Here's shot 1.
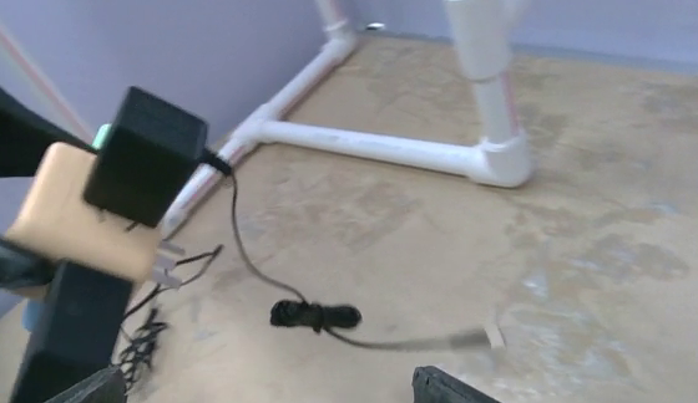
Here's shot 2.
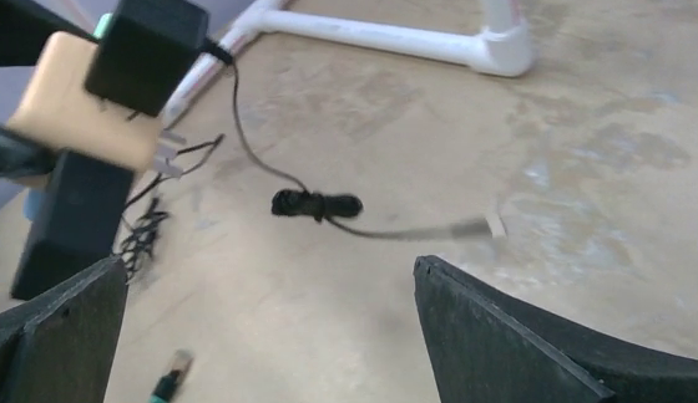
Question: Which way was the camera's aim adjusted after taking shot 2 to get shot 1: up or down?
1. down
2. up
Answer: 2

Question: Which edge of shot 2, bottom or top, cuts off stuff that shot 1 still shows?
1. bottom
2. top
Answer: 2

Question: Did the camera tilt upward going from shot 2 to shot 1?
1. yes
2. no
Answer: 1

